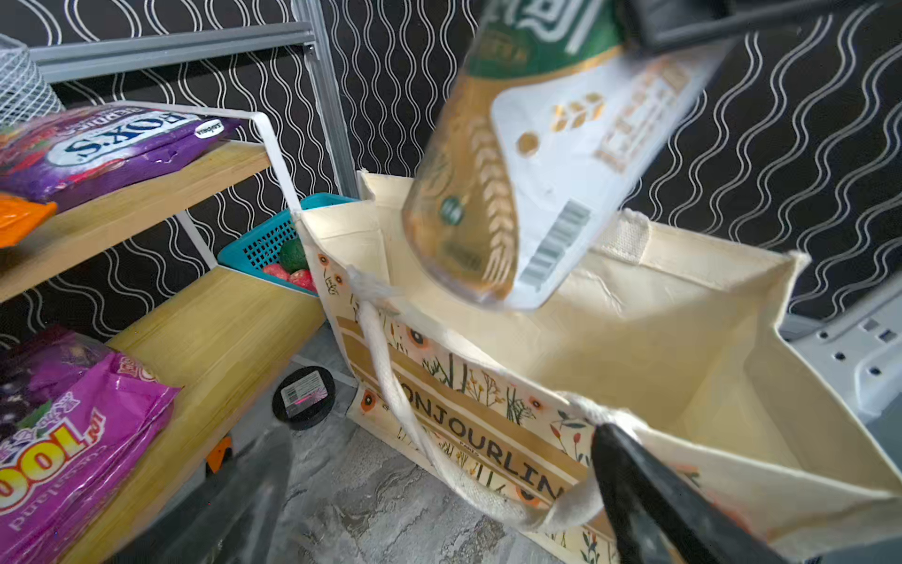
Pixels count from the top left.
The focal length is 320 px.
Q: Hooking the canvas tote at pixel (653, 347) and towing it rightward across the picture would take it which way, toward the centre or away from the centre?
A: Away from the centre.
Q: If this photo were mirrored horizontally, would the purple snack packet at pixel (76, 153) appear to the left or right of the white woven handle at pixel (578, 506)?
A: Right.
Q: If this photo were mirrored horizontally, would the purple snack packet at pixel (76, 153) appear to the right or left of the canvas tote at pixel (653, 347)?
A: Right.
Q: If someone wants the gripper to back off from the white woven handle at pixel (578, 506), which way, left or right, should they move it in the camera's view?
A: Left.
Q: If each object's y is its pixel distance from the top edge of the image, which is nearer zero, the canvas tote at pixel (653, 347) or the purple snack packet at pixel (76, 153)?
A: The purple snack packet.
